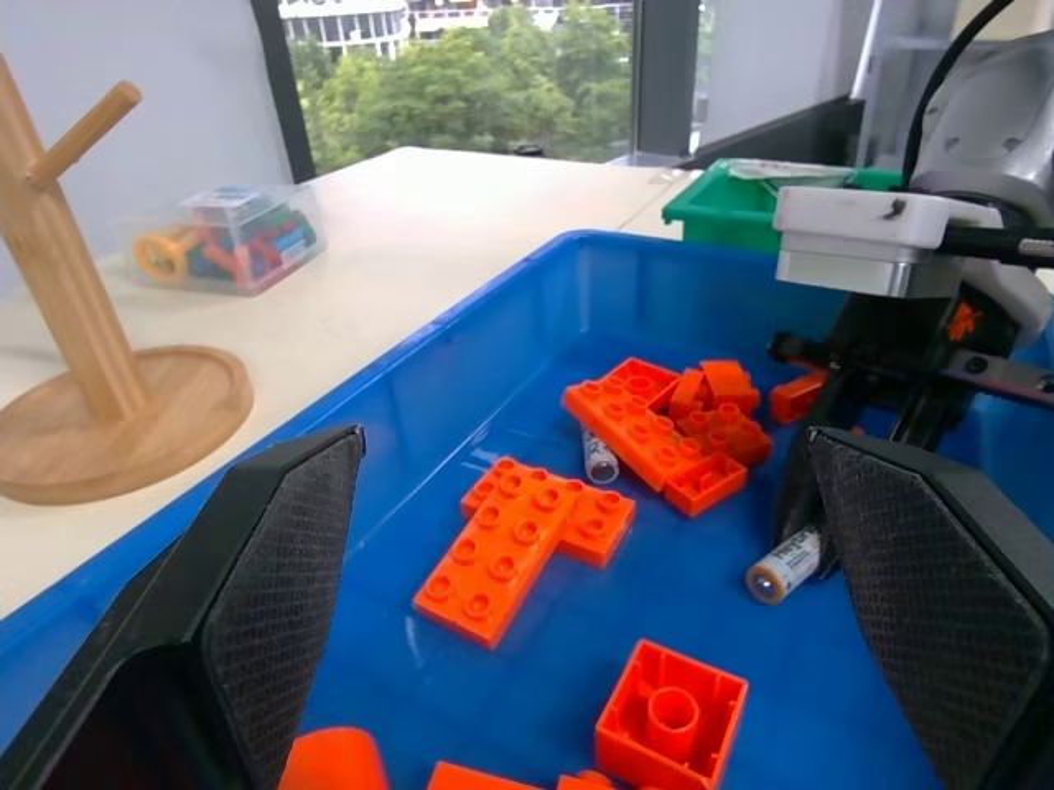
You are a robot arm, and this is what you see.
Euclidean the silver-grey cylindrical battery @ [774, 576]–the green plastic bin @ [727, 226] (cm): 19.7
physical length of the silver-grey cylindrical battery @ [774, 576] (cm): 2.8
estimated depth of the silver-grey cylindrical battery @ [774, 576] (cm): 20.5
viewer distance to the green plastic bin (cm): 33.5
